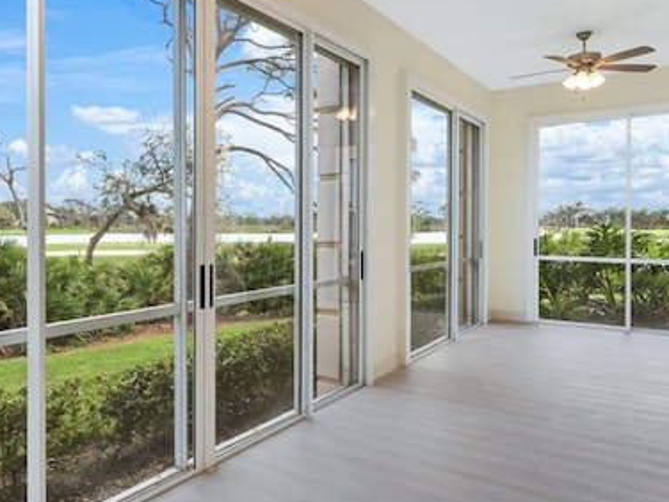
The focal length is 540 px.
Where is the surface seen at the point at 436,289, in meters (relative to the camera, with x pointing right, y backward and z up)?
(1.04, -5.86, -0.40)

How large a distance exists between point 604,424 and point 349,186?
7.56ft

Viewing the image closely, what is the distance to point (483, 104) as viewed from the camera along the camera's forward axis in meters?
6.97

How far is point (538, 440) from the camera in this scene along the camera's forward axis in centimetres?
333

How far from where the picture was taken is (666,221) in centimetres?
654

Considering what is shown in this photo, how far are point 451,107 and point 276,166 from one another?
3.18 metres

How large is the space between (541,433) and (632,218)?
13.7 ft

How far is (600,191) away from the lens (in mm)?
6849

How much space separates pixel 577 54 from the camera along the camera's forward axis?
17.4ft

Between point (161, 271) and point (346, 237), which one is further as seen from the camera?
point (346, 237)

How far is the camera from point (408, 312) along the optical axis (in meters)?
5.02

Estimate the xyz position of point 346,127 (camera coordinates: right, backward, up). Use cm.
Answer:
(7, -415, 94)

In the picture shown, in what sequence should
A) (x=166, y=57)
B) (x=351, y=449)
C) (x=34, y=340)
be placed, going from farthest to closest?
(x=351, y=449) → (x=166, y=57) → (x=34, y=340)

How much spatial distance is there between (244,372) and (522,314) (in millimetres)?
4921

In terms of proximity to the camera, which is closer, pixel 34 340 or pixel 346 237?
pixel 34 340

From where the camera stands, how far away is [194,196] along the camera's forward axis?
8.96 feet

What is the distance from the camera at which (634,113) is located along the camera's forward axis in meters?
6.57

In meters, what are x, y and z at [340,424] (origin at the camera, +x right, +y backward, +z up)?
(0.02, -3.52, -1.10)

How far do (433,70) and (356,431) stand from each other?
12.2ft

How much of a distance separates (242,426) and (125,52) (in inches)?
85.2

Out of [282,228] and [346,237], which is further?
[346,237]

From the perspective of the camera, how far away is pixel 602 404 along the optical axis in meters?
4.00

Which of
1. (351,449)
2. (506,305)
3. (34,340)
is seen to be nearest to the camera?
(34,340)
